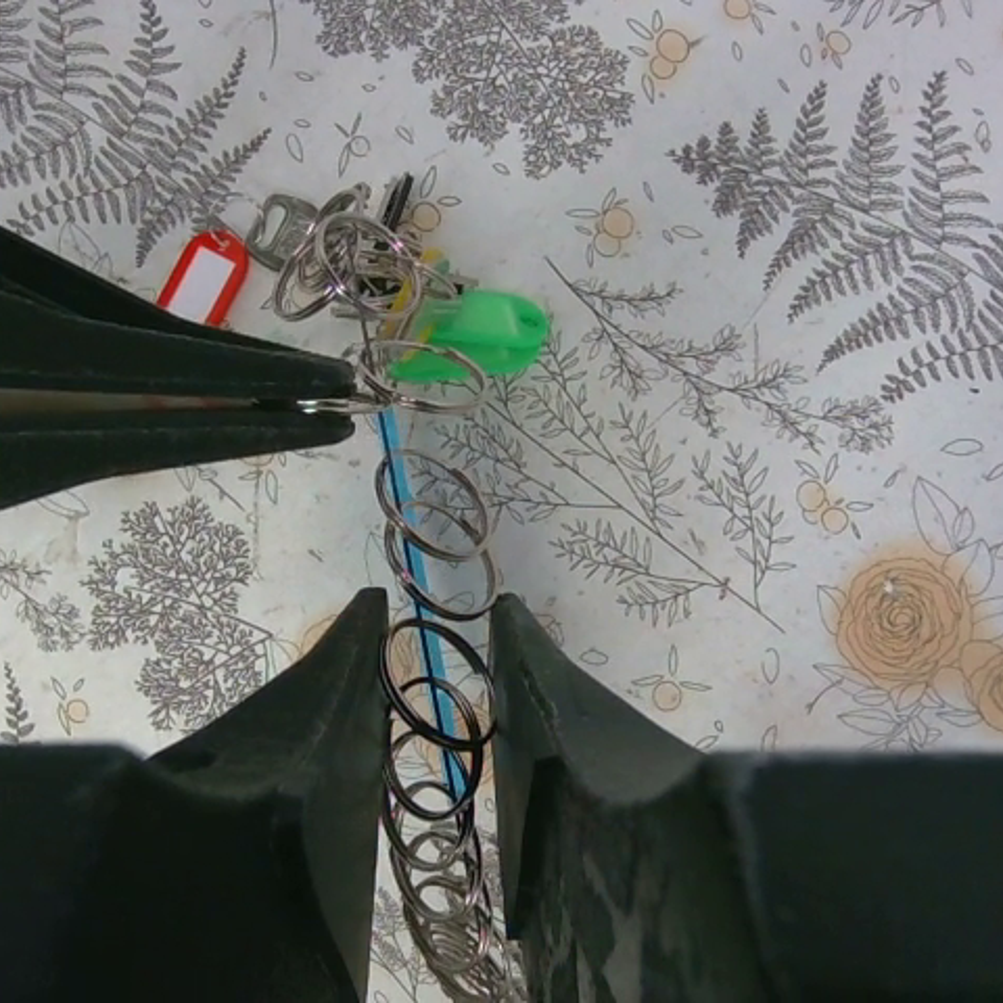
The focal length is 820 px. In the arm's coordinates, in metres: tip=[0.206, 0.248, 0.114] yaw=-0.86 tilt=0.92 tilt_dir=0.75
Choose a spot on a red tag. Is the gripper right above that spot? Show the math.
Red tag: pixel (201, 287)
Spot straight below the gripper: (459, 586)
Offset right in the picture ≈ -0.081 m
Offset up in the picture ≈ 0.094 m
Picture right, in the arm's axes = (cos(yaw), sin(yaw)) = (cos(-0.86), sin(-0.86)) = (0.652, -0.758)
Picture up, in the arm's axes = (-sin(yaw), cos(yaw)) = (0.758, 0.652)
Move = offset right × picture right + offset up × picture up = -0.081 × (0.652, -0.758) + 0.094 × (0.758, 0.652) = (0.018, 0.123) m
New position = tip + move = (0.206, 0.248) + (0.018, 0.123) = (0.224, 0.371) m
Length of the move = √(0.018² + 0.123²) = 0.124 m
Lined up (within 0.02 m)? 0.124 ≥ 0.02, so no
